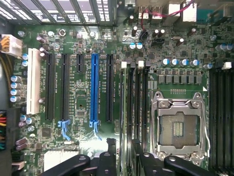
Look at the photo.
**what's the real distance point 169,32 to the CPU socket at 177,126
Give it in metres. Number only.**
0.132

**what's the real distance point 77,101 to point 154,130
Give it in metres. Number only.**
0.113

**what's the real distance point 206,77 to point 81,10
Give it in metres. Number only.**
0.188

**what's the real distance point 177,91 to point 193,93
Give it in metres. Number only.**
0.024

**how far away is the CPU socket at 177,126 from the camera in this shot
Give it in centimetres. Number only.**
19.8

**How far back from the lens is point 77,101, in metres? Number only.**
0.200

